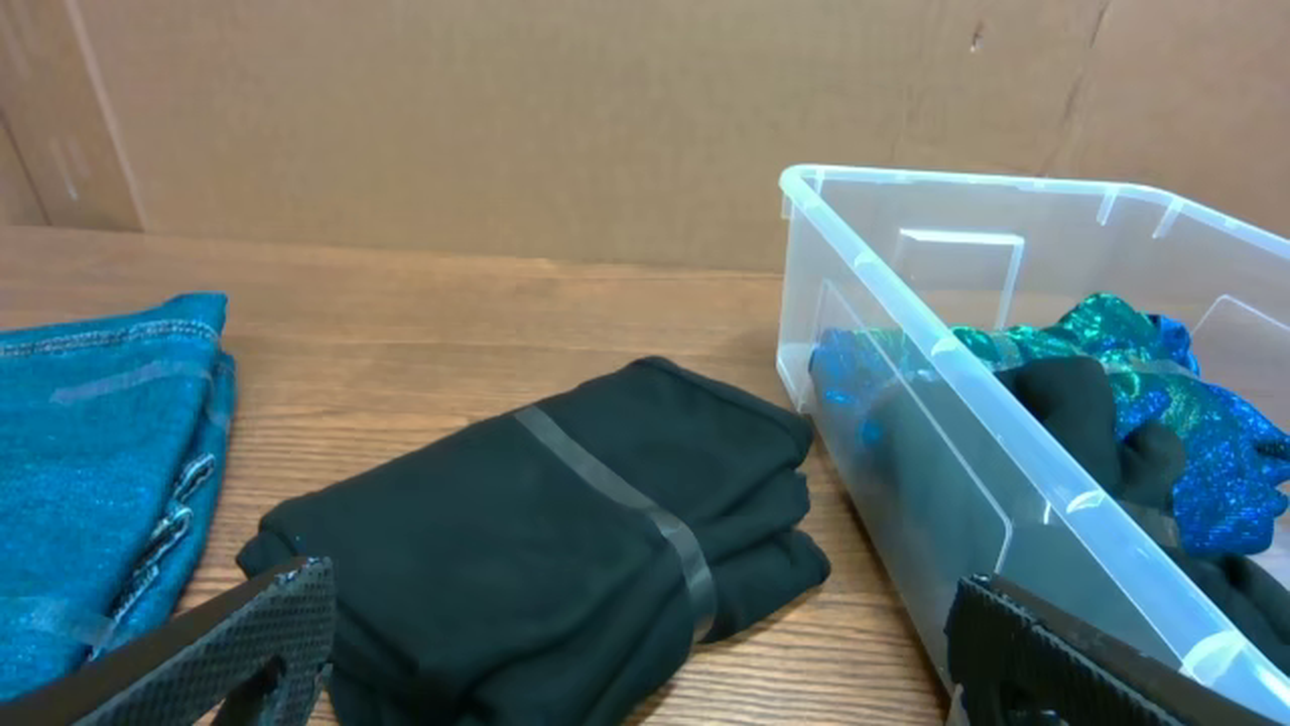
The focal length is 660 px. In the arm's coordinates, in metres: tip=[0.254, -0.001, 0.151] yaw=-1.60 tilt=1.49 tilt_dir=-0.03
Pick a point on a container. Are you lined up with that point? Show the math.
Container: at (930, 251)
Going straight down, the gripper lands: below the image
Error right in the image ≈ 0.201 m
Error up in the image ≈ 0.365 m
Image right, in the arm's axes = (cos(yaw), sin(yaw)) = (cos(-1.60), sin(-1.60)) = (-0.029, -1.000)
Image up, in the arm's axes = (-sin(yaw), cos(yaw)) = (1.000, -0.029)
Move = error right * image right + error up * image up = 0.201 * (-0.029, -1.000) + 0.365 * (1.000, -0.029) = (0.359, -0.212) m
Goal = tip + move = (0.254, -0.001) + (0.359, -0.212) = (0.613, -0.213) m
Length of the move = sqrt(0.359^2 + (-0.212)^2) = 0.417 m
Lined up (within 0.02 m)? 0.417 >= 0.02, so no
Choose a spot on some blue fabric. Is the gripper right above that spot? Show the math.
Blue fabric: at (113, 382)
Going straight down, the gripper lands: below the image
Error right in the image ≈ -0.259 m
Error up in the image ≈ 0.209 m
Image right, in the arm's axes = (cos(yaw), sin(yaw)) = (cos(-1.60), sin(-1.60)) = (-0.029, -1.000)
Image up, in the arm's axes = (-sin(yaw), cos(yaw)) = (1.000, -0.029)
Move = error right * image right + error up * image up = -0.259 * (-0.029, -1.000) + 0.209 * (1.000, -0.029) = (0.217, 0.253) m
Goal = tip + move = (0.254, -0.001) + (0.217, 0.253) = (0.471, 0.252) m
Length of the move = sqrt(0.217^2 + 0.253^2) = 0.333 m
Lined up (within 0.02 m)? 0.333 >= 0.02, so no
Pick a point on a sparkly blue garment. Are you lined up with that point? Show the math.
Sparkly blue garment: at (1230, 503)
Going straight down, the gripper lands: below the image
Error right in the image ≈ 0.287 m
Error up in the image ≈ 0.166 m
Image right, in the arm's axes = (cos(yaw), sin(yaw)) = (cos(-1.60), sin(-1.60)) = (-0.029, -1.000)
Image up, in the arm's axes = (-sin(yaw), cos(yaw)) = (1.000, -0.029)
Move = error right * image right + error up * image up = 0.287 * (-0.029, -1.000) + 0.166 * (1.000, -0.029) = (0.158, -0.292) m
Goal = tip + move = (0.254, -0.001) + (0.158, -0.292) = (0.412, -0.293) m
Length of the move = sqrt(0.158^2 + (-0.292)^2) = 0.332 m
Lined up (within 0.02 m)? 0.332 >= 0.02, so no
